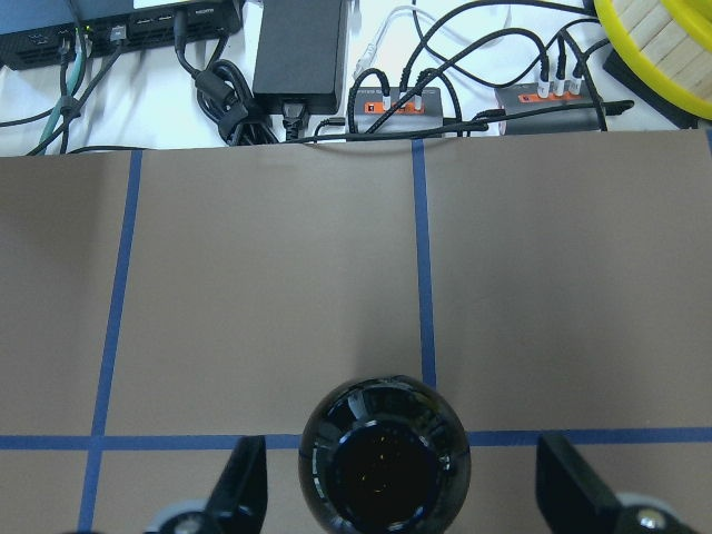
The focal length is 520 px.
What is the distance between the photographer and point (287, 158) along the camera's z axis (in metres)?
0.435

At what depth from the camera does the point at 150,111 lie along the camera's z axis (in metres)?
0.541

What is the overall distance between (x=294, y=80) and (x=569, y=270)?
312mm

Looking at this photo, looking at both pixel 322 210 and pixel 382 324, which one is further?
pixel 322 210

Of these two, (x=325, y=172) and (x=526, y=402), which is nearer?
(x=526, y=402)

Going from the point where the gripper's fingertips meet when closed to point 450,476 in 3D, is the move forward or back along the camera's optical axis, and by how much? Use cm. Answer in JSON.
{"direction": "forward", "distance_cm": 3.6}

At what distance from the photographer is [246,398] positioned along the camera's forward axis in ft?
1.227

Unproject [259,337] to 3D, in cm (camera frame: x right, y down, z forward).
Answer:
(-7.5, 5.2, 38.8)

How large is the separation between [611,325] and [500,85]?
10.61 inches

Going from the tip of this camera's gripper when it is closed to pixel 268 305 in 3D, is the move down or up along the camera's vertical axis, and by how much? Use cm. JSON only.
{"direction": "up", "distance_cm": 2.9}

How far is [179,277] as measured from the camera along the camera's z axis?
40.7cm

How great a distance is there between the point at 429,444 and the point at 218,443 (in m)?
0.220

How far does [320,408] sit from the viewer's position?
220 mm

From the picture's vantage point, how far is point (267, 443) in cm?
36.3

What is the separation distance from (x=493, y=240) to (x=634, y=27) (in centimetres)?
23.0

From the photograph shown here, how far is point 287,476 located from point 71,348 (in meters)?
0.192

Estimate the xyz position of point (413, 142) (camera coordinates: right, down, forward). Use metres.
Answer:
(0.046, -0.106, 0.433)

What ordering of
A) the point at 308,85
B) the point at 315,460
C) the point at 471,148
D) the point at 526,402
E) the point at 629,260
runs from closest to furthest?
1. the point at 315,460
2. the point at 526,402
3. the point at 629,260
4. the point at 471,148
5. the point at 308,85

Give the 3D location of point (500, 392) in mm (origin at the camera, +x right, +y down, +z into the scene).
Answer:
(100, 87, 366)

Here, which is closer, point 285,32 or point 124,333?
point 124,333

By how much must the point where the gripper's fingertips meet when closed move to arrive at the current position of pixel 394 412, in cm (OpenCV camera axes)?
(0.1, -0.2, 3.9)

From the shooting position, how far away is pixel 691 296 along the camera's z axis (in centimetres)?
38.0

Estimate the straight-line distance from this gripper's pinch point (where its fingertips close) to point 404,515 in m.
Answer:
0.044

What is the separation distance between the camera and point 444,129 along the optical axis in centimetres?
43.1

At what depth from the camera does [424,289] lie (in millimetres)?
393

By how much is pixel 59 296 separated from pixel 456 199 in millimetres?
324

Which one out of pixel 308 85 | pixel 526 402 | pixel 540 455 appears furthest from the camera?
pixel 308 85
